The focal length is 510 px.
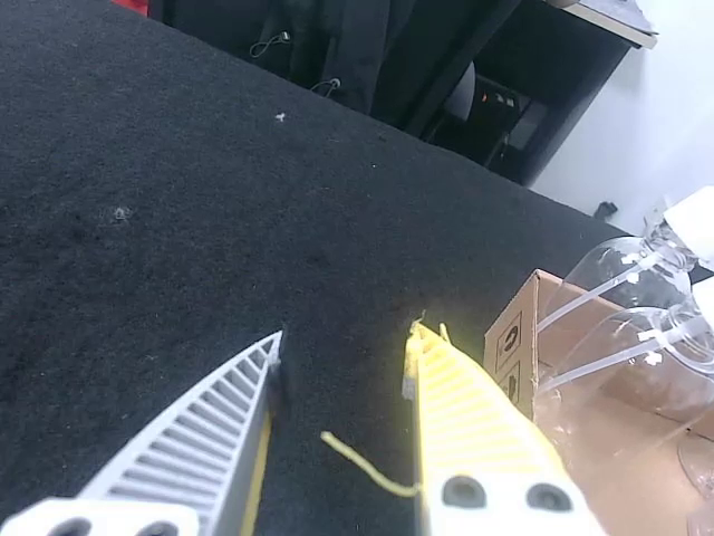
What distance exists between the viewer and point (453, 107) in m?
0.731

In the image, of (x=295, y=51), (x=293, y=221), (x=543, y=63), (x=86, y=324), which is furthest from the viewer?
(x=543, y=63)

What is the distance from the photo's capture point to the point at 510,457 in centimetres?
8.6

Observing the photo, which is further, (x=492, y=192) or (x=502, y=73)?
(x=502, y=73)

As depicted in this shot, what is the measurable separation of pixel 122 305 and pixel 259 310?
58 mm

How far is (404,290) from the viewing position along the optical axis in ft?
0.903

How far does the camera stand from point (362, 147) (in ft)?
1.169

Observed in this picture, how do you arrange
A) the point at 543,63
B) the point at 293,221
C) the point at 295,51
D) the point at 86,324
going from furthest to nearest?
the point at 543,63 → the point at 295,51 → the point at 293,221 → the point at 86,324

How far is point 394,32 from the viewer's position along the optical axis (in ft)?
1.636

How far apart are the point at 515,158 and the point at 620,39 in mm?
364

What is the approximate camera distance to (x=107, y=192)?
252 millimetres

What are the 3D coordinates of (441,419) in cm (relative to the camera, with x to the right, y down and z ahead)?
(1.9, 3.1, 9.9)

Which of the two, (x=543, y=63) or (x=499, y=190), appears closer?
(x=499, y=190)

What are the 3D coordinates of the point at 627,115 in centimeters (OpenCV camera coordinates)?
(69.4, -35.5, 125.0)

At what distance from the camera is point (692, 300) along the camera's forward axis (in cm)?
15.9

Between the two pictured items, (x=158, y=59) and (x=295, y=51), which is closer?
(x=158, y=59)

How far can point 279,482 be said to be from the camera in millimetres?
186

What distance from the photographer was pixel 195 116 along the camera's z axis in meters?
0.317

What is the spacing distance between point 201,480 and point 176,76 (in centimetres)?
31.5

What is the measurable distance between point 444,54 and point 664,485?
1.586 feet

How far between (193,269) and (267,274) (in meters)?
0.035

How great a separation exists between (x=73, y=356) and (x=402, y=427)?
0.134 m

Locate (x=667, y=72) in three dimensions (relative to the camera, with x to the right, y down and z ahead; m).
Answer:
(0.749, -0.437, 1.178)
